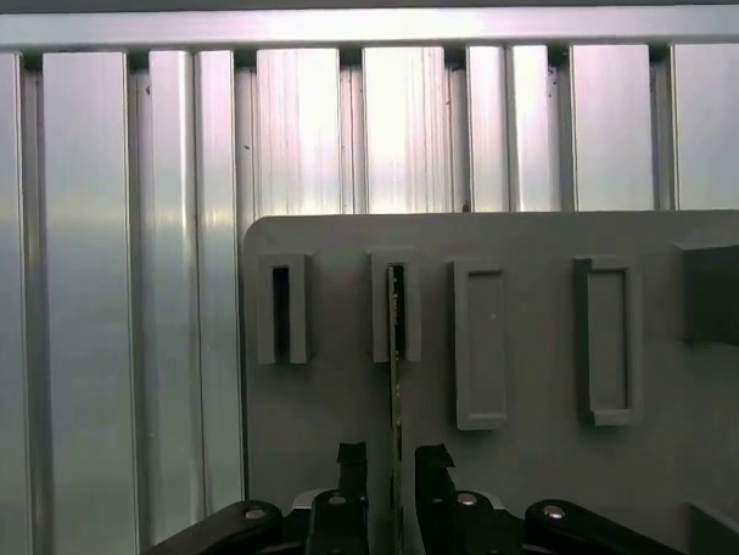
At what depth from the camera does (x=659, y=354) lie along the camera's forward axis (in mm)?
177

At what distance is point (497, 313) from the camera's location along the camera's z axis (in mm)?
166

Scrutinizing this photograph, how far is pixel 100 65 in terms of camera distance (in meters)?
0.177

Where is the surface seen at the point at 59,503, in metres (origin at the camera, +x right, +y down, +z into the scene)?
(-0.115, 0.084, 0.174)

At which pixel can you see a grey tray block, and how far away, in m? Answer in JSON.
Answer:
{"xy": [412, 317], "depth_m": 0.153}

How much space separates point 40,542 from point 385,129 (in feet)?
0.655

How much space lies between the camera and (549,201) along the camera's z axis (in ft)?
0.601

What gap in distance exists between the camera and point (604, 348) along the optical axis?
167 millimetres

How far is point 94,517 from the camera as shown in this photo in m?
0.174

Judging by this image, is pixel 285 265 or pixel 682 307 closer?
pixel 285 265

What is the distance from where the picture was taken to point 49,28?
0.577 feet

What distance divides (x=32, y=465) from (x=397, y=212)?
165 mm

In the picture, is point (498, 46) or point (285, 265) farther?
point (498, 46)

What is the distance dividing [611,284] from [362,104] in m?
0.112

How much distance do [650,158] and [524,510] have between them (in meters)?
0.140

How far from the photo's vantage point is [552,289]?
174mm

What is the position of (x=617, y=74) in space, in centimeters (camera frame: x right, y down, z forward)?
(9.5, -7.8, 18.5)
